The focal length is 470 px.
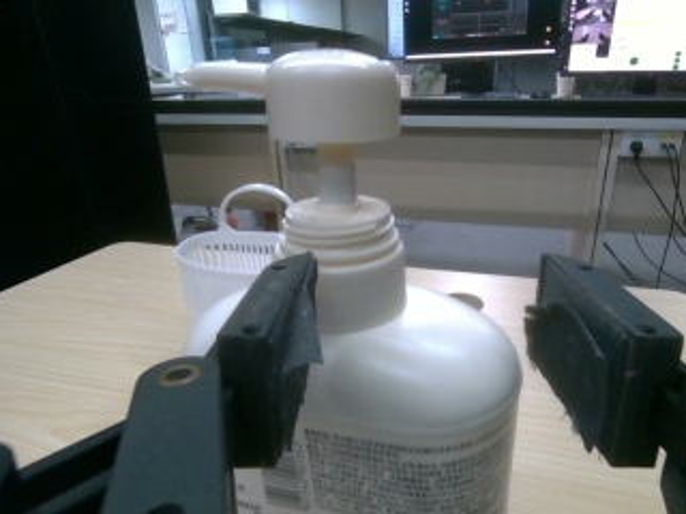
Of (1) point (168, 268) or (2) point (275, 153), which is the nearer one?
(1) point (168, 268)

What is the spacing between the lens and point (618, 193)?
1503mm

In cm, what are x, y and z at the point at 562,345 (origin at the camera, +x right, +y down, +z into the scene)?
(4.2, 1.7, 8.5)

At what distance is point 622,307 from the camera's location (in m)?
0.072

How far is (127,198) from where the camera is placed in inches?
59.51

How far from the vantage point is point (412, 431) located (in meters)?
0.111

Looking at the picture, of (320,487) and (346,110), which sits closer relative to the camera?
(346,110)

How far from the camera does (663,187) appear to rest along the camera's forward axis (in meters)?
1.431

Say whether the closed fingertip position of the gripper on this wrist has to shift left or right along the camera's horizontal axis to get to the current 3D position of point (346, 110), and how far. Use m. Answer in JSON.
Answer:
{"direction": "left", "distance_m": 0.018}

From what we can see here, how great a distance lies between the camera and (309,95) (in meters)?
0.094

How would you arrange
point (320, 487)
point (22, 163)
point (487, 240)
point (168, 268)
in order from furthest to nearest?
1. point (487, 240)
2. point (22, 163)
3. point (168, 268)
4. point (320, 487)

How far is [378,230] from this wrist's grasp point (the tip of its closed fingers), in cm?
1.7

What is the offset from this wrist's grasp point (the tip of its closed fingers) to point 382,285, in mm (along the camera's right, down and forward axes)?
(-8, 1, 10)

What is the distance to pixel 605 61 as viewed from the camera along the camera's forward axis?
5.363 ft

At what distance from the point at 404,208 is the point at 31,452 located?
1571 mm

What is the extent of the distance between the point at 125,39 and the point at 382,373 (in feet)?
5.060

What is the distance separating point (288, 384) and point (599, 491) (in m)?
0.283

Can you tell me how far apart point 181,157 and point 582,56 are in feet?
5.336

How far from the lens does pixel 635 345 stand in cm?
6.5

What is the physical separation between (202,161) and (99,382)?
166.4cm

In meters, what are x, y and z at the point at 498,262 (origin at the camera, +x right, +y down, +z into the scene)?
(0.756, 0.026, 2.207)

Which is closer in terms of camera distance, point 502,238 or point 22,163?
point 22,163

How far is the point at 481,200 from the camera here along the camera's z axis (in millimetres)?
1690

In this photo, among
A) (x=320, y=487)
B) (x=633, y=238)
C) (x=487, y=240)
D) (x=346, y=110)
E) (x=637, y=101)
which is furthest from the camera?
(x=487, y=240)

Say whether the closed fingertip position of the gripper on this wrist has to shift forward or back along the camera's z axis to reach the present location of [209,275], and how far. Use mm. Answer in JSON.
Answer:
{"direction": "forward", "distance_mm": 281}

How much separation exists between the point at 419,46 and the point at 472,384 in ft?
6.709

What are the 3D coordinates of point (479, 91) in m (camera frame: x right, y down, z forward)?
(0.601, -0.732, 2.007)
